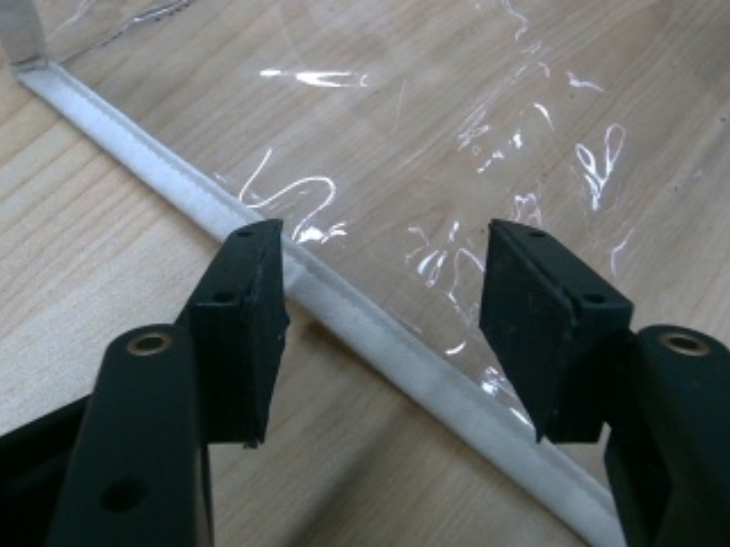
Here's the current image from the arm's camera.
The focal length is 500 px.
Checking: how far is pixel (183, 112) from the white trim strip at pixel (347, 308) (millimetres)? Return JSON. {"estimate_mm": 75}
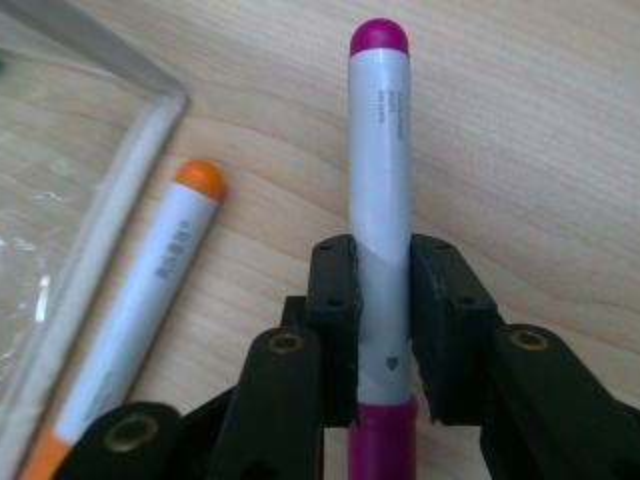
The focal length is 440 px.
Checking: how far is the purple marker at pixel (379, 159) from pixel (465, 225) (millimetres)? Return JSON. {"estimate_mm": 49}
